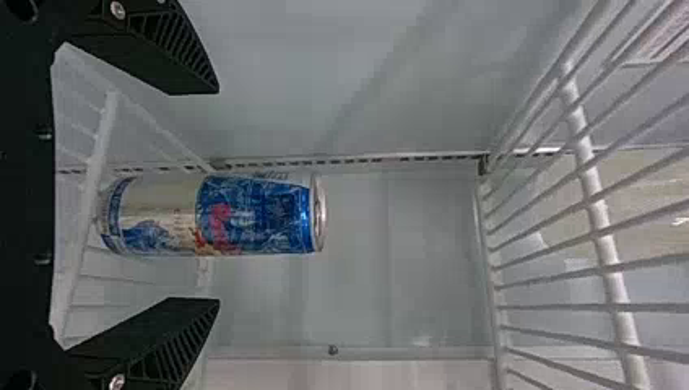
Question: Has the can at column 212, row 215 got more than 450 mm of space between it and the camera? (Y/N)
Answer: N

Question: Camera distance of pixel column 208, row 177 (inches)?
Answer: 8.6

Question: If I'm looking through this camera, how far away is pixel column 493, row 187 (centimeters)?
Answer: 32.7

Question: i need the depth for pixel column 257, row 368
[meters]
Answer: 0.331

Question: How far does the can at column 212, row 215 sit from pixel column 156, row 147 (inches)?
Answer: 5.3

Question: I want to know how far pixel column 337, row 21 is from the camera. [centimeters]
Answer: 18.8

